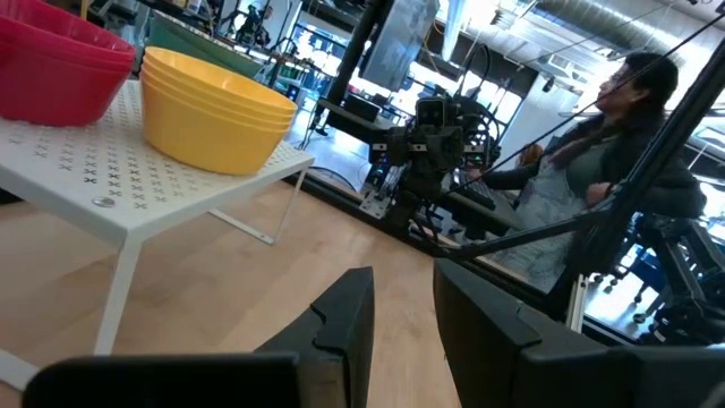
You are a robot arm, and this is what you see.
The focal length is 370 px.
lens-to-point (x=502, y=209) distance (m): 1.25
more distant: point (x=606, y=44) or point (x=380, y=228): point (x=606, y=44)
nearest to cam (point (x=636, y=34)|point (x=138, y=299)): point (x=138, y=299)
